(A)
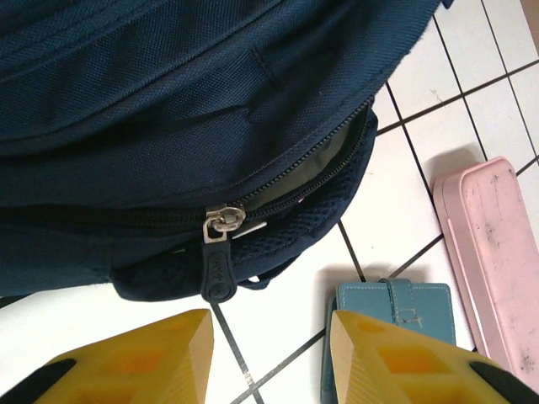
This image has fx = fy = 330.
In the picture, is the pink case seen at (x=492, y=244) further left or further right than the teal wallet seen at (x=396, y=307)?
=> right
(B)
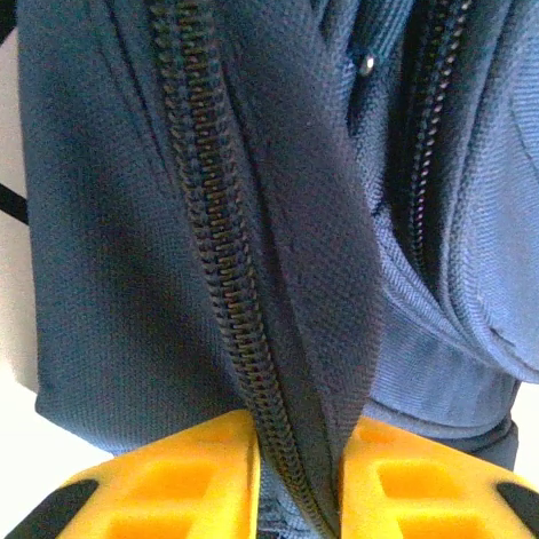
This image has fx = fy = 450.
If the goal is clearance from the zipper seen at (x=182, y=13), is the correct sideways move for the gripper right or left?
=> right
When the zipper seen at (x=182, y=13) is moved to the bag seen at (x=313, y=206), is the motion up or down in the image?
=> down
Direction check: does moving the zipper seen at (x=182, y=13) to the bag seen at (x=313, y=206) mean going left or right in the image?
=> right
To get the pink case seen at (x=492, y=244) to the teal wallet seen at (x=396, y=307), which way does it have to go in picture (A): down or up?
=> down
